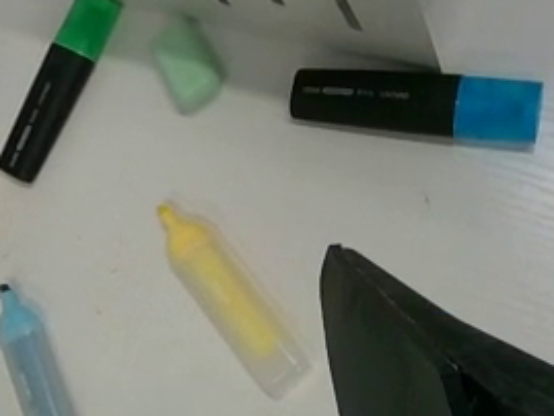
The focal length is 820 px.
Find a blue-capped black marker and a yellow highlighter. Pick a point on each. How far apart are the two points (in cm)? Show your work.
Blue-capped black marker: at (466, 108), depth ≈ 33.4 cm
Yellow highlighter: at (213, 276), depth ≈ 36.7 cm
Difference in the image plane ≈ 12.6 cm
Depth difference = 36.7 - 33.4 = 3.3 cm
Total distance = √(difference in the image plane² + depth difference²) = √(12.6² + 3.3²) = 13.0 cm
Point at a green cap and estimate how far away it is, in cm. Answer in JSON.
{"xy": [85, 29], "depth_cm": 42.2}
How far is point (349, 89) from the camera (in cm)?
35.9
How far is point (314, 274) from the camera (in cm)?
36.1
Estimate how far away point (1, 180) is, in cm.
44.1
